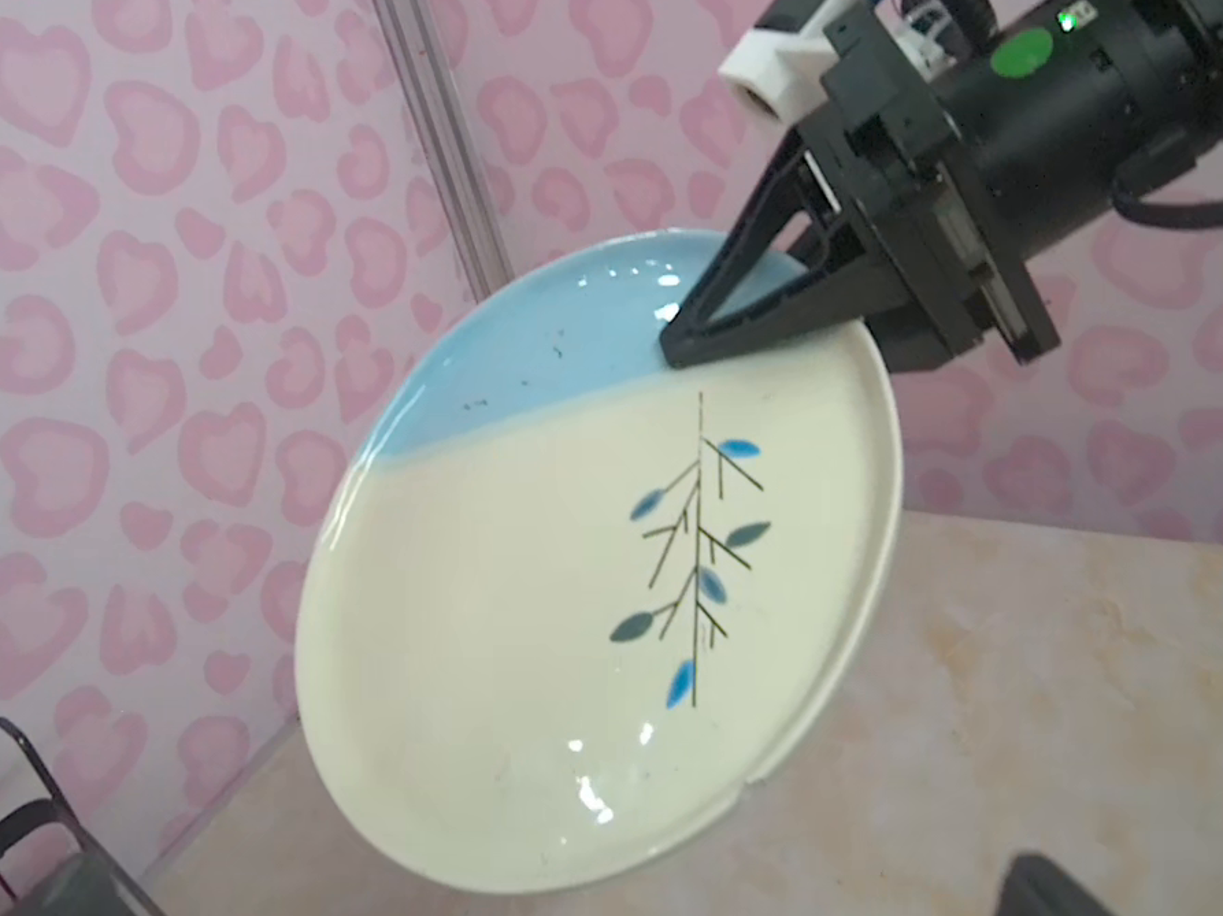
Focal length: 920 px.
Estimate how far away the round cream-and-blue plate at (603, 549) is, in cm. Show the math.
Actual size ≈ 16.7 cm
Edge pixels: (410, 868), (728, 360)
Apparent size = √((728 − 410)² + (868 − 360)²) = 599 px
Depth = focal length × actual size ÷ apparent size = 920 × 16.7 ÷ 599 = 25.6 cm
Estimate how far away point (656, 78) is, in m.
0.706
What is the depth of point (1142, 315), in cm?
58.6
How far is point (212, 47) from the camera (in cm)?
67.3
